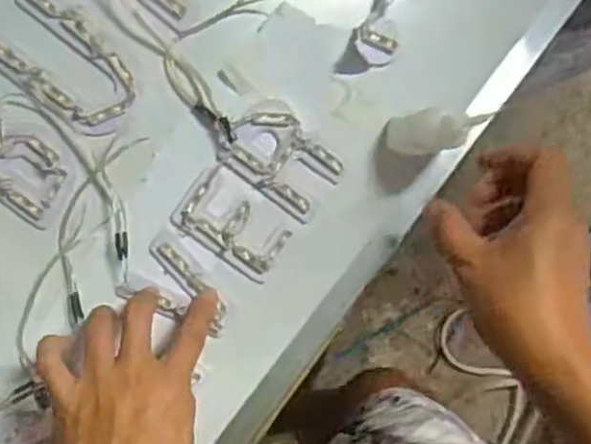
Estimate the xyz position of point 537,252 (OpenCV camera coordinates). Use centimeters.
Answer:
(13.6, 1.9, 44.6)

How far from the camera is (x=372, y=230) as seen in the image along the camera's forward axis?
0.55 m

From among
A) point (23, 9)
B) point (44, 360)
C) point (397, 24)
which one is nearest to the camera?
point (44, 360)

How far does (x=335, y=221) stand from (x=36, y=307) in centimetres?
22.2

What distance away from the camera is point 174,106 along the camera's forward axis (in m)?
0.51

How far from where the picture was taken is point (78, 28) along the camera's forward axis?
49.4cm

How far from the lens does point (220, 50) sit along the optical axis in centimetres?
51.7

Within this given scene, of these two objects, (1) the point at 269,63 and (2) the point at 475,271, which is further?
(1) the point at 269,63

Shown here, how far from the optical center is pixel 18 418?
1.604ft

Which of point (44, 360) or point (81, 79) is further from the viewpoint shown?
point (81, 79)

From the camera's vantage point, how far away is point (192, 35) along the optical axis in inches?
20.18

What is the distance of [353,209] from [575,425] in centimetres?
20.8

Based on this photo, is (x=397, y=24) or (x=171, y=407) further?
(x=397, y=24)

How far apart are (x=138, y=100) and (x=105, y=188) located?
65mm

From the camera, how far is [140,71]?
1.654 feet

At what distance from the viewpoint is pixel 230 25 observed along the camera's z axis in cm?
51.7

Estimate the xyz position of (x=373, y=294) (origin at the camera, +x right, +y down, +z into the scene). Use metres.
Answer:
(0.134, 0.132, 1.334)

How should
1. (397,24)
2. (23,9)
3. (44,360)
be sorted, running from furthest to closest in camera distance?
1. (397,24)
2. (23,9)
3. (44,360)

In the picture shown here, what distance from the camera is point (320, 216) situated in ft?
1.75

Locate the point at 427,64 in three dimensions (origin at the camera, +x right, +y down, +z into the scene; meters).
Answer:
(0.089, -0.108, 0.552)

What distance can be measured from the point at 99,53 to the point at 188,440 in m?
0.27

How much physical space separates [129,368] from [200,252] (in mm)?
112

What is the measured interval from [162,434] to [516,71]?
36.4 cm
